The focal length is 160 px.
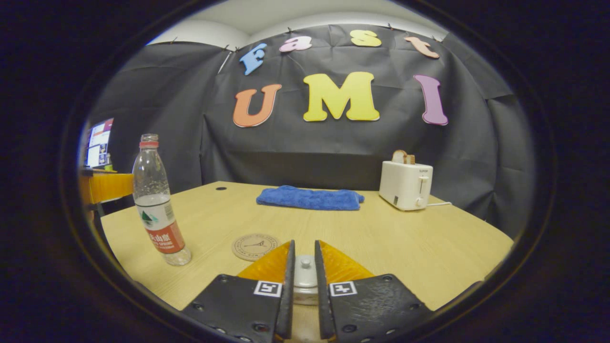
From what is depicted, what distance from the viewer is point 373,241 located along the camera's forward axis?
0.28 meters

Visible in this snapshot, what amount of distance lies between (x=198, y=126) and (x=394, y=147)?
3.615 feet

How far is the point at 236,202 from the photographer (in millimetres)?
499

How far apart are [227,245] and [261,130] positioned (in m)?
0.68

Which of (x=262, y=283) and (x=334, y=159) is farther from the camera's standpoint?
(x=334, y=159)

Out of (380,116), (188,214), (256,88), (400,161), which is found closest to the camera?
(188,214)

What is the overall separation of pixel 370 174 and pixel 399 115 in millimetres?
342

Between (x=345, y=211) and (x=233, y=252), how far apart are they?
356 millimetres

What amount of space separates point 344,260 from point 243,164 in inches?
32.08

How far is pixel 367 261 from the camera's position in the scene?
21.1 centimetres

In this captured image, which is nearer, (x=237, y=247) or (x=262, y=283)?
(x=262, y=283)

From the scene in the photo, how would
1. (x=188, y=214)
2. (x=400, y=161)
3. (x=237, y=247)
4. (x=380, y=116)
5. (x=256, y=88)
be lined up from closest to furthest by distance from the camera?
(x=237, y=247) < (x=188, y=214) < (x=400, y=161) < (x=380, y=116) < (x=256, y=88)

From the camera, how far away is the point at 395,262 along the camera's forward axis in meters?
0.19

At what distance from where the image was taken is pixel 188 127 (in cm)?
67.6

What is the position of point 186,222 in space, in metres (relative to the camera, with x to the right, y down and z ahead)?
(-0.324, 0.148, 0.298)

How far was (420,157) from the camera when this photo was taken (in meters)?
0.56

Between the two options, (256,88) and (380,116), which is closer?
(380,116)

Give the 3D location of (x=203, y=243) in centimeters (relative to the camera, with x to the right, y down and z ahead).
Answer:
(-21.0, 16.0, 22.9)

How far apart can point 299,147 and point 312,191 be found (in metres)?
0.26

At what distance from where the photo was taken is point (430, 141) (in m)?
0.51

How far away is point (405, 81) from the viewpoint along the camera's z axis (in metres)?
0.48

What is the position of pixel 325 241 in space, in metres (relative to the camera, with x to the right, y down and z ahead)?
(0.040, 0.160, 0.290)

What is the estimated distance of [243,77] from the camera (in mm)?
789
